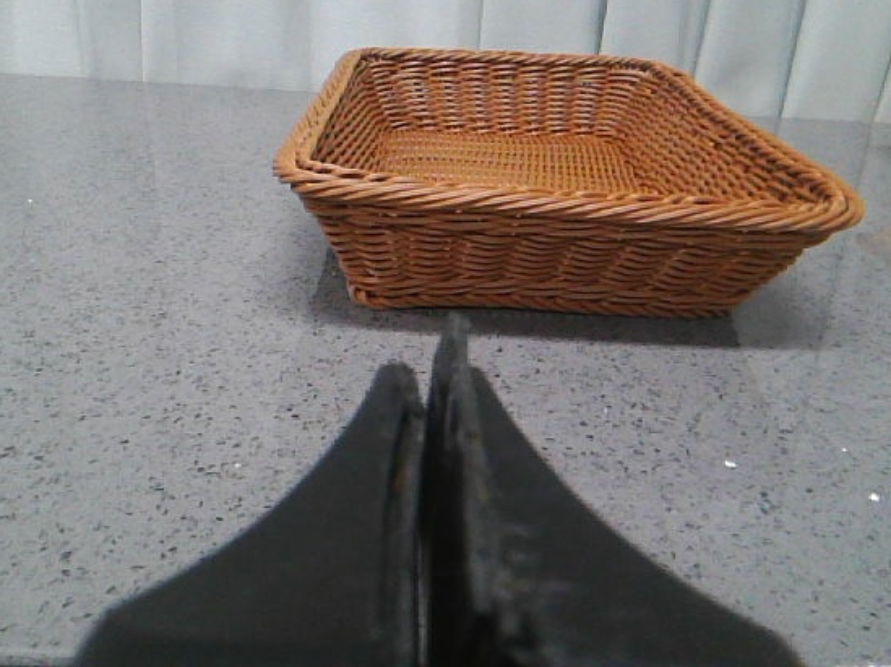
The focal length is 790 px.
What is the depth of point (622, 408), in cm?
29.2
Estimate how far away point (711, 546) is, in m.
0.229
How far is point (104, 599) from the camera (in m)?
0.200
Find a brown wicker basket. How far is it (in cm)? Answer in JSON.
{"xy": [567, 245], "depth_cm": 32.0}
